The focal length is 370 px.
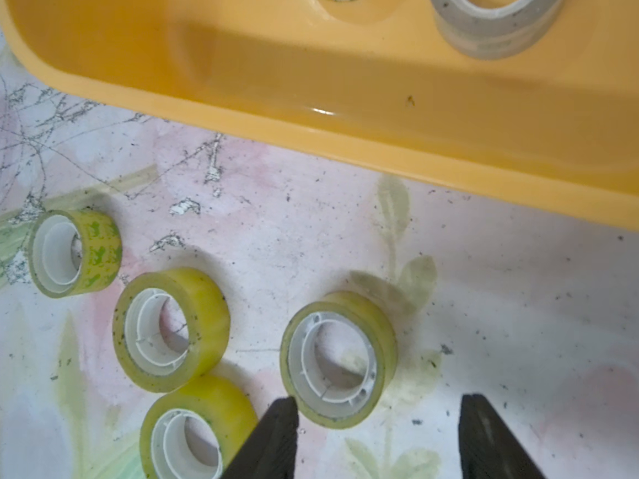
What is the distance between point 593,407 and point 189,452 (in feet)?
0.552

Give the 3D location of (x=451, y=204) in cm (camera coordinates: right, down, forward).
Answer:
(5.1, -1.3, 13.5)

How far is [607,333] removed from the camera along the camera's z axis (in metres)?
0.114

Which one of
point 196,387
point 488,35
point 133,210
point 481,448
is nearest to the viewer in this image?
point 481,448

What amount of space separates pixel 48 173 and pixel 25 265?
0.168ft

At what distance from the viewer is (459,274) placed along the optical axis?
13.5 centimetres

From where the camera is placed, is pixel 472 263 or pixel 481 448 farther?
pixel 472 263

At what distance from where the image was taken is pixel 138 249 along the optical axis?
20.3cm

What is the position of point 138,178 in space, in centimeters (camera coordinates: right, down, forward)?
(-8.9, -3.0, 20.1)

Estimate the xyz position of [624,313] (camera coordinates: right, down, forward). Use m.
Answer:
(0.101, 0.023, 0.112)

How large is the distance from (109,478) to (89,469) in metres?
0.014

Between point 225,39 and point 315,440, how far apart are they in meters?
0.168

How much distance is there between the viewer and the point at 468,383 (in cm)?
13.5

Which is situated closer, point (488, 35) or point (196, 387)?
point (488, 35)

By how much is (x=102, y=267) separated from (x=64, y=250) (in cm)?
3.2

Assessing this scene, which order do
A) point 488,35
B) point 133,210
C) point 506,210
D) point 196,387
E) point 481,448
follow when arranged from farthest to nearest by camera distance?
1. point 133,210
2. point 196,387
3. point 506,210
4. point 488,35
5. point 481,448

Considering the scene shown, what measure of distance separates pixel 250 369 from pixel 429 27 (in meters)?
0.153

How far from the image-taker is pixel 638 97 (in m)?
0.104

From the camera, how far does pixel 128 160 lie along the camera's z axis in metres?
0.204

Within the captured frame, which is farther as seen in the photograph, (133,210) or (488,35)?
(133,210)

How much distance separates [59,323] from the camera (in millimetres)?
229

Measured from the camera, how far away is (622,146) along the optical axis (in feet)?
0.351

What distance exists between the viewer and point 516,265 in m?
0.126
